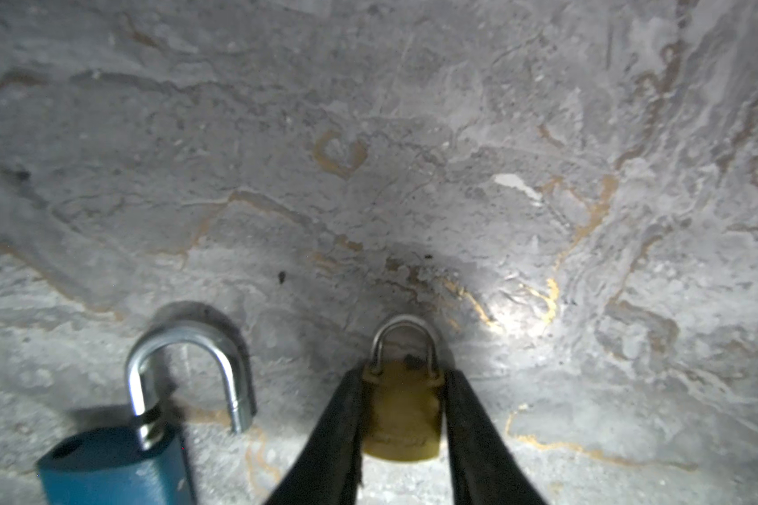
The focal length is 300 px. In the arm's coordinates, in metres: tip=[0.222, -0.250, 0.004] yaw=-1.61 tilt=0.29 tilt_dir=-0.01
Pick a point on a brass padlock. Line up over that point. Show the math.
Brass padlock: pixel (401, 431)
Where the gripper would land: (402, 393)
Error right in the image ≈ -0.001 m
Error up in the image ≈ -0.005 m
Image right, in the arm's axes = (cos(yaw), sin(yaw)) = (cos(-1.61), sin(-1.61)) = (-0.039, -0.999)
Image up, in the arm's axes = (-sin(yaw), cos(yaw)) = (0.999, -0.039)
Move = error right × image right + error up × image up = -0.001 × (-0.039, -0.999) + (-0.005) × (0.999, -0.039) = (-0.005, 0.001) m
Target = tip + move = (0.222, -0.250) + (-0.005, 0.001) = (0.217, -0.249) m
Length of the move = √((-0.005)² + 0.001²) = 0.005 m
Lined up before moving (within 0.02 m)? 0.005 < 0.02, so yes
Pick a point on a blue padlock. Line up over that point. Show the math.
Blue padlock: pixel (113, 465)
Where the gripper would land: (402, 393)
Error right in the image ≈ -0.084 m
Error up in the image ≈ -0.014 m
Image right, in the arm's axes = (cos(yaw), sin(yaw)) = (cos(-1.61), sin(-1.61)) = (-0.039, -0.999)
Image up, in the arm's axes = (-sin(yaw), cos(yaw)) = (0.999, -0.039)
Move = error right × image right + error up × image up = -0.084 × (-0.039, -0.999) + (-0.014) × (0.999, -0.039) = (-0.011, 0.084) m
Target = tip + move = (0.222, -0.250) + (-0.011, 0.084) = (0.211, -0.166) m
Length of the move = √((-0.011)² + 0.084²) = 0.085 m
Lined up before moving (within 0.02 m)? 0.085 ≥ 0.02, so no
